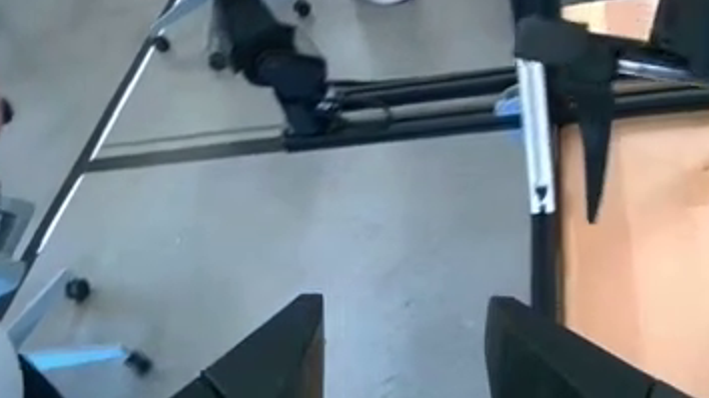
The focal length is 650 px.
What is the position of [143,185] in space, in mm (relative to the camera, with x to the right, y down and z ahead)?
(-705, -46, 2170)

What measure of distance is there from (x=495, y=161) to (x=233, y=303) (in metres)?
0.800

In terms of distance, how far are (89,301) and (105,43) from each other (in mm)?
1505

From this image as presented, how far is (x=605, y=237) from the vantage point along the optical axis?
52.9cm

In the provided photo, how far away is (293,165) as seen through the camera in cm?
200.6

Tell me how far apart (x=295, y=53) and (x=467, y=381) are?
0.964 m

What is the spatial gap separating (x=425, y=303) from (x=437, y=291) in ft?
0.142

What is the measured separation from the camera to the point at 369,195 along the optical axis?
1.828 metres

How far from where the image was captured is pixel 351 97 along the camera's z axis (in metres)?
0.711

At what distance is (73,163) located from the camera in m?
2.396

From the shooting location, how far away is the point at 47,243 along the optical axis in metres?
2.128

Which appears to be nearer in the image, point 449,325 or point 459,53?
point 449,325

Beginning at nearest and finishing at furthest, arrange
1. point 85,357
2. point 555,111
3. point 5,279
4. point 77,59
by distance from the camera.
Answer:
point 555,111 → point 5,279 → point 85,357 → point 77,59

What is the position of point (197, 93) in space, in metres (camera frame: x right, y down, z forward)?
(-0.588, -0.395, 2.440)

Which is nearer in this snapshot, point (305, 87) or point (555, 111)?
point (555, 111)

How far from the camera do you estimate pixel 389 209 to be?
1.771 m

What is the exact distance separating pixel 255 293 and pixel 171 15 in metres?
1.566

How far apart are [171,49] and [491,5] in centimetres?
132.1

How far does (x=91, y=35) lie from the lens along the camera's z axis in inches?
119.59

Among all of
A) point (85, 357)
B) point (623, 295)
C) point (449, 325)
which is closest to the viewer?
point (623, 295)

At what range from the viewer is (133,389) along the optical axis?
64.02 inches

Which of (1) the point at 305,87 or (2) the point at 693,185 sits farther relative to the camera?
(1) the point at 305,87

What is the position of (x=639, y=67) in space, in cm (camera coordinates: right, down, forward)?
(13.7, -6.3, 31.4)
